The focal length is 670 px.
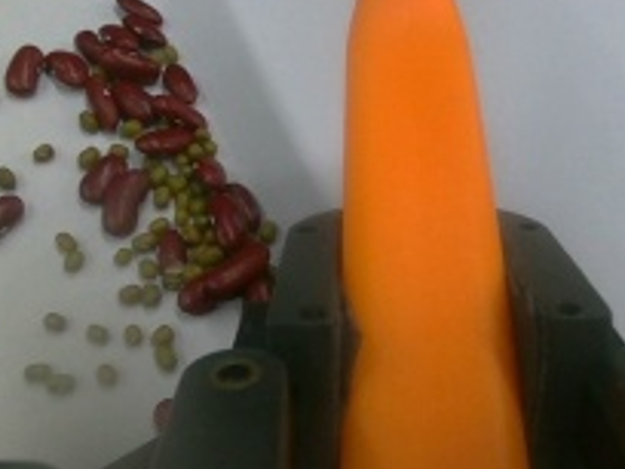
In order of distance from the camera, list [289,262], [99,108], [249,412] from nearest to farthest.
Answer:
1. [249,412]
2. [289,262]
3. [99,108]

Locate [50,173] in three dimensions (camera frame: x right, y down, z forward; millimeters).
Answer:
(-64, -15, 166)

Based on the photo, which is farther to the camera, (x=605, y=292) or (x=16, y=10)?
(x=16, y=10)

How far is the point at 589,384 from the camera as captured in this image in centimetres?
7.3

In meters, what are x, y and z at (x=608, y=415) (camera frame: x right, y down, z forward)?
(0.031, 0.019, 0.068)

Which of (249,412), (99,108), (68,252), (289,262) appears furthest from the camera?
(99,108)

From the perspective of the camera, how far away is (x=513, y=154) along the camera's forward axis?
18.9cm

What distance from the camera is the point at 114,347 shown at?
0.145 meters

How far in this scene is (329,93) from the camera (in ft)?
0.630

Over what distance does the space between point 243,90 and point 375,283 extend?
0.116 metres

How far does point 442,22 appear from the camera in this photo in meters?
0.101

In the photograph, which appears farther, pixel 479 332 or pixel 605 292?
pixel 605 292

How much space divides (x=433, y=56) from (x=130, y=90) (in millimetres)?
108

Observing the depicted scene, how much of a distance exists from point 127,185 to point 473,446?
0.115 metres

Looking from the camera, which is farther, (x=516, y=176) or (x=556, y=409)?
(x=516, y=176)

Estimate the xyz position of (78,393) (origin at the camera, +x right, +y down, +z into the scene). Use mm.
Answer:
(-47, 32, 139)

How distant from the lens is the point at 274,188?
0.563 feet

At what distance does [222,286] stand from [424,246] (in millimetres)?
73

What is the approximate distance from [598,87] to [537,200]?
56 mm

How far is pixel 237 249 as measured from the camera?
0.157 metres

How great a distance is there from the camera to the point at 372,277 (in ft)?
0.284

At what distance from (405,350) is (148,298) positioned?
0.085 metres

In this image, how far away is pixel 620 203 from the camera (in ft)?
0.605
